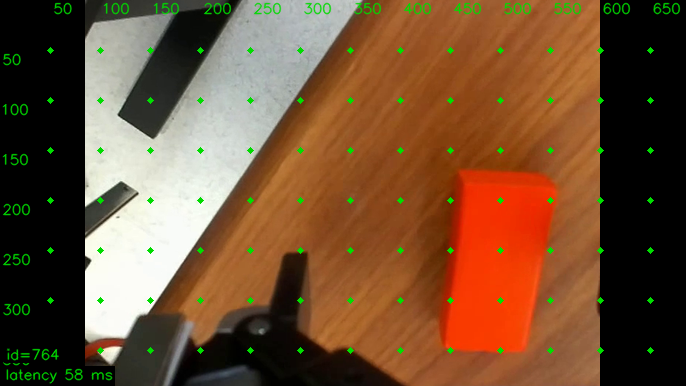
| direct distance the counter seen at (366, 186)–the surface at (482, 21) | 6.3 cm |
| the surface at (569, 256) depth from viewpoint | 18.5 cm |
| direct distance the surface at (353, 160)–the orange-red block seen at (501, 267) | 6.0 cm |
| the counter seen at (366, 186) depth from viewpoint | 18.2 cm |
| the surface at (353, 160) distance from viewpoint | 17.9 cm |
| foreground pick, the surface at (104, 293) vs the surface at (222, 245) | The surface at (222, 245) |
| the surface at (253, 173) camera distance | 19.1 cm |
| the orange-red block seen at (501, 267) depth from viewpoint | 17.2 cm |
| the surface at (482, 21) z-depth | 16.2 cm |
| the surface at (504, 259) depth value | 17.1 cm |
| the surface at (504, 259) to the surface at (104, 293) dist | 108.4 cm |
